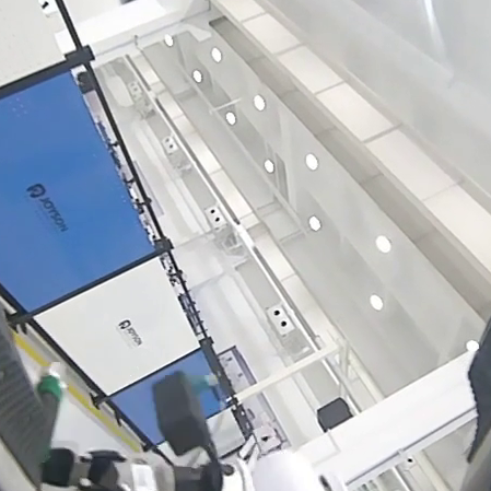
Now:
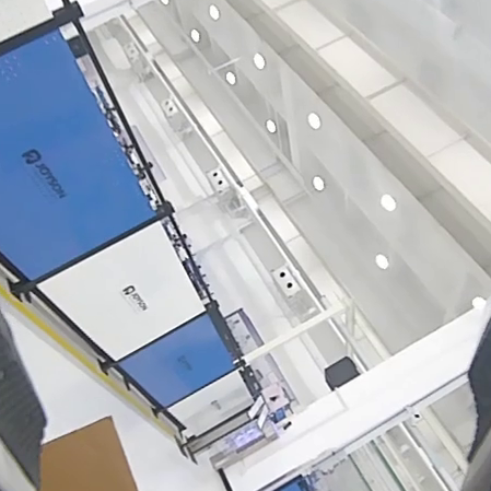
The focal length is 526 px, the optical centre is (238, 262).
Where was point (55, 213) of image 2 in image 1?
[56, 246]
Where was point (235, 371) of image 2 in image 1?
[227, 409]
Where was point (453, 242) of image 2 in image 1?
[447, 284]
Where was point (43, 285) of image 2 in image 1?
[39, 317]
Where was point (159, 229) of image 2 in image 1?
[156, 264]
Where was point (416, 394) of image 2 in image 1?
[409, 437]
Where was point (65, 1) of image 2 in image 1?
[76, 43]
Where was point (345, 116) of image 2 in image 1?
[341, 158]
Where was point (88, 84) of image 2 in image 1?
[92, 119]
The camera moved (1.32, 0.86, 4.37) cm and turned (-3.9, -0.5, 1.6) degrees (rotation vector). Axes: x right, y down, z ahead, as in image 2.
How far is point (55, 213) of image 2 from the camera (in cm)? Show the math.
Same point in image 1: (56, 246)
Lens distortion: small
With the camera's turn undone = (56, 246) rotated by (3.9, 0.5, -1.6) degrees = (60, 215)
Parallax in x = 60 - 55 = 5 px, too small to triangulate
Depth by eye ≈ 316.7 cm
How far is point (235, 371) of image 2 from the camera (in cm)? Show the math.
Same point in image 1: (227, 409)
Lens distortion: small
With the camera's turn undone = (227, 409) rotated by (3.9, 0.5, -1.6) degrees = (235, 371)
Parallax in x = 235 - 235 = 0 px, too small to triangulate
Depth by eye ≈ 570.2 cm
